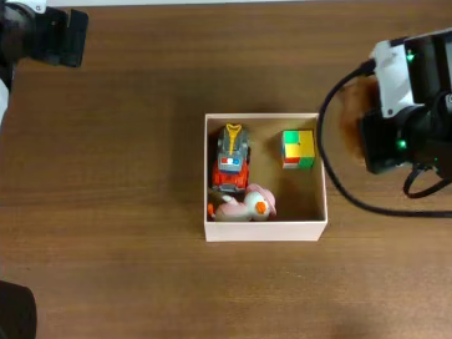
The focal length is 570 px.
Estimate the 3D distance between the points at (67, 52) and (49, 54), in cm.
2.7
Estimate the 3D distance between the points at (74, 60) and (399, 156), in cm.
40.0
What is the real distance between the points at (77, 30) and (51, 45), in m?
0.04
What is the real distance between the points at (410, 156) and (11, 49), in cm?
39.5
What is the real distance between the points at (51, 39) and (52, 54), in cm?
1.7
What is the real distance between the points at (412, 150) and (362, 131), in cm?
6.2
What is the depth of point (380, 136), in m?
0.60
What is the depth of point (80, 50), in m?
0.69
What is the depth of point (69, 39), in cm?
68.9
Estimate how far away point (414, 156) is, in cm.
56.1
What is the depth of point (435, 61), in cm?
49.0
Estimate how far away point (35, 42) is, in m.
0.64
